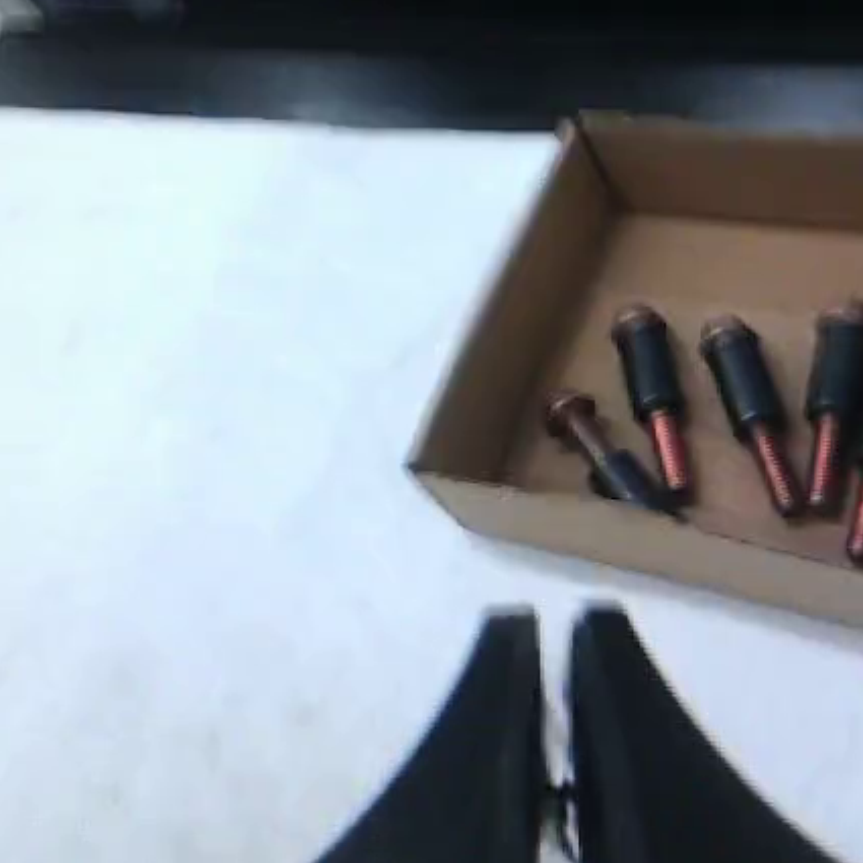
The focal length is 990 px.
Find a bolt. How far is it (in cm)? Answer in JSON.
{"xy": [729, 346], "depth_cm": 34.0}
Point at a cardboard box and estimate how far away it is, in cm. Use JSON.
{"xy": [693, 220], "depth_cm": 38.8}
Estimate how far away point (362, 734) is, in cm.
31.8
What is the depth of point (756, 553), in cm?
27.3
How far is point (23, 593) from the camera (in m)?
0.386
